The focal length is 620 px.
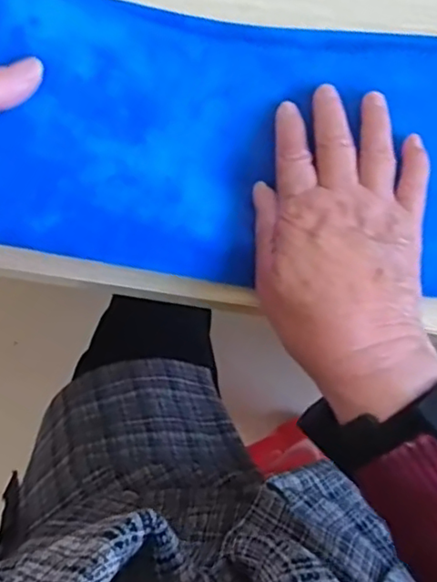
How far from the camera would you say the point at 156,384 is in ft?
1.927

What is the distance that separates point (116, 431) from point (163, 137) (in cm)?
28.6

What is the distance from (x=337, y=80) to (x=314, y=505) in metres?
0.284

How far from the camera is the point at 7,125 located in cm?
29.9

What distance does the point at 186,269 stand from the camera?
1.062 ft

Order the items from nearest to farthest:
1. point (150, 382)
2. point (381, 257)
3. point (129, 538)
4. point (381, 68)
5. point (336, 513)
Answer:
point (129, 538) < point (381, 257) < point (381, 68) < point (336, 513) < point (150, 382)

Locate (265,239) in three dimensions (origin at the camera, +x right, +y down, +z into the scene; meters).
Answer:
(0.025, -0.027, 0.325)

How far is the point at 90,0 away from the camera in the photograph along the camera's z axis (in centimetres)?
34.6

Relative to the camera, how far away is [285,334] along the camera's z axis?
30.7 cm

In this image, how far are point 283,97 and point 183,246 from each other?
0.378ft

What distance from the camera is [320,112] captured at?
34.4 cm

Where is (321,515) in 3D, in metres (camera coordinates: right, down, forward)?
(0.072, 0.155, 0.429)

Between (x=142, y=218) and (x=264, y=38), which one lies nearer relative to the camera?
(x=142, y=218)

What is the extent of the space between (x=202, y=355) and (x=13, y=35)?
0.534 metres

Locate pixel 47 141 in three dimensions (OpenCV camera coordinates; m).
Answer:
(-0.081, -0.072, 0.303)

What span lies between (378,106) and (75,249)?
187 millimetres

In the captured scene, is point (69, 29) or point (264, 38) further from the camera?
point (264, 38)

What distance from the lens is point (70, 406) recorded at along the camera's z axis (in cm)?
58.1

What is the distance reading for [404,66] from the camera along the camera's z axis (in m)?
0.365

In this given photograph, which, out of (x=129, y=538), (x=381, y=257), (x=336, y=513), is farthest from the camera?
(x=336, y=513)

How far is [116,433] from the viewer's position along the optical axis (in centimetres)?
53.1

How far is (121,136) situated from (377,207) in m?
0.137

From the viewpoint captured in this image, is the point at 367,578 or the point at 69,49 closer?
the point at 69,49
